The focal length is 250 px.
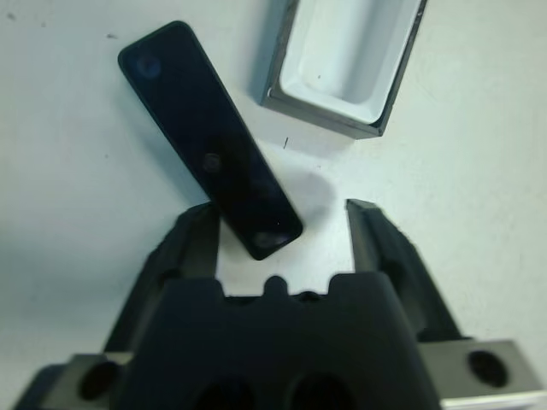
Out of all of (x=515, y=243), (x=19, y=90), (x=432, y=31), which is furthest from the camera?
(x=515, y=243)

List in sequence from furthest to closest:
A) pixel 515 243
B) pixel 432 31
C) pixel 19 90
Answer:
pixel 515 243
pixel 432 31
pixel 19 90

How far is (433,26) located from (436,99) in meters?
0.033

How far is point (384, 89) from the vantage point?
0.316 feet

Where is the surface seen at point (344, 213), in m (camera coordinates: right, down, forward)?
(0.031, -0.003, 0.130)

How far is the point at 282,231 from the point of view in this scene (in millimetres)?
116

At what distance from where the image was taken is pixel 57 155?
0.099 metres

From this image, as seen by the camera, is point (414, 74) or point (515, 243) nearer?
point (414, 74)

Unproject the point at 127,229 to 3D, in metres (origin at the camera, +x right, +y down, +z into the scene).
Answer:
(-0.068, 0.005, 0.111)

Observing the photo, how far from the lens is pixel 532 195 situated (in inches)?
5.90

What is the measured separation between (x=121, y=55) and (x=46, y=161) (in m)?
0.052

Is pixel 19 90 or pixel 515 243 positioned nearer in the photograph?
pixel 19 90

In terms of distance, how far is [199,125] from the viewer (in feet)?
0.320

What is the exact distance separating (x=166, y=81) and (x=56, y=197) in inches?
2.60

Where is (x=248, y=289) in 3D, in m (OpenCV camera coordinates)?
(-0.018, 0.036, 0.130)

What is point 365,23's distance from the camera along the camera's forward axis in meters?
0.106

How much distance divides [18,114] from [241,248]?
0.102 m

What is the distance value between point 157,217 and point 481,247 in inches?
7.09

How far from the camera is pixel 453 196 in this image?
0.458ft

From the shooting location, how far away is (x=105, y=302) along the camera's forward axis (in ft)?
0.383

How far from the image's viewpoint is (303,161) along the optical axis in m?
0.119
